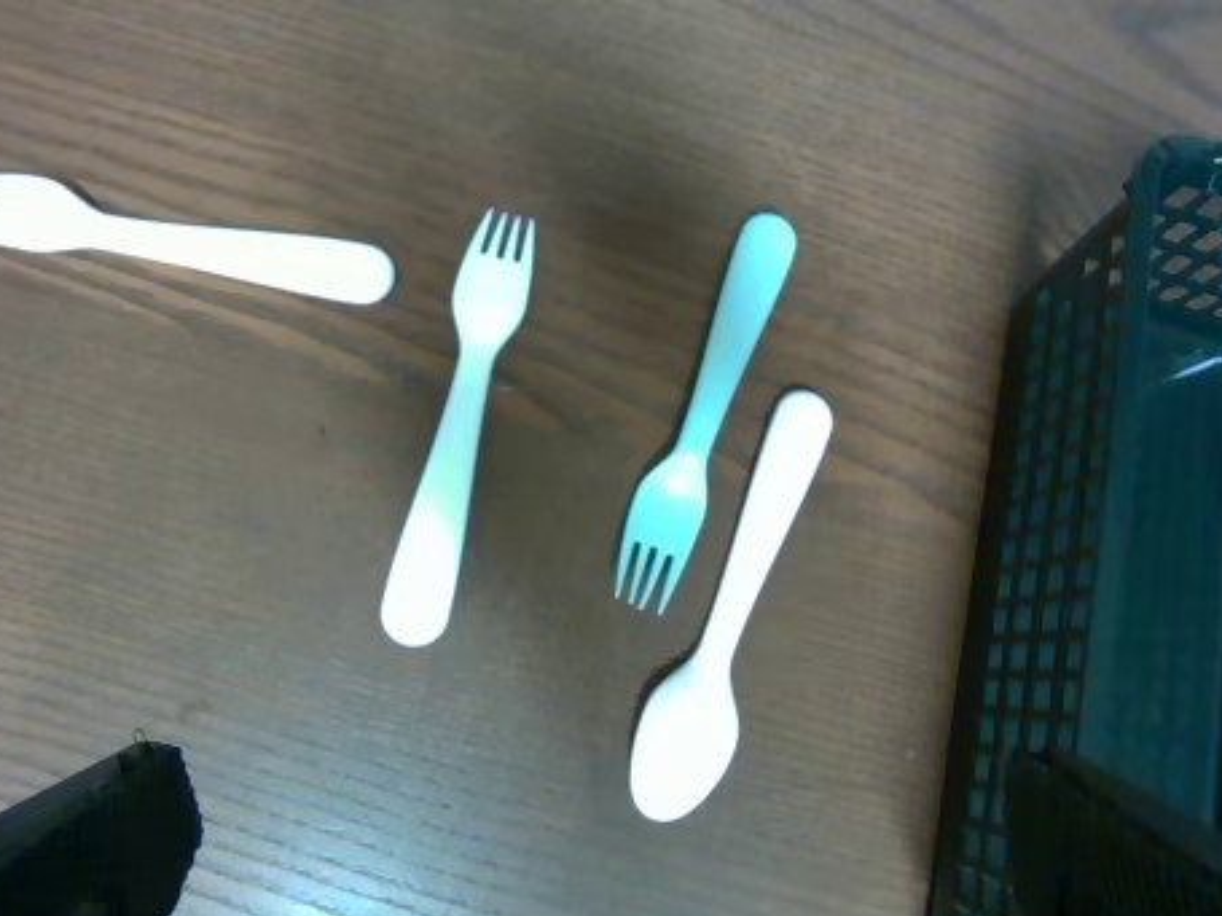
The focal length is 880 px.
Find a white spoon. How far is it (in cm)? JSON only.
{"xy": [686, 726], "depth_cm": 29.3}
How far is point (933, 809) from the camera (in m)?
0.30
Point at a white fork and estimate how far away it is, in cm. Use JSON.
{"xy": [25, 213], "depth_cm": 29.8}
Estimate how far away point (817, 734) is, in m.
0.30
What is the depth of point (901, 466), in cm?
32.8
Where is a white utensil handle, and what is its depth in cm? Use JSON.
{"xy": [801, 428], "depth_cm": 32.0}
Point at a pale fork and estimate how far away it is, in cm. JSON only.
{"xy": [490, 294], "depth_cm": 31.1}
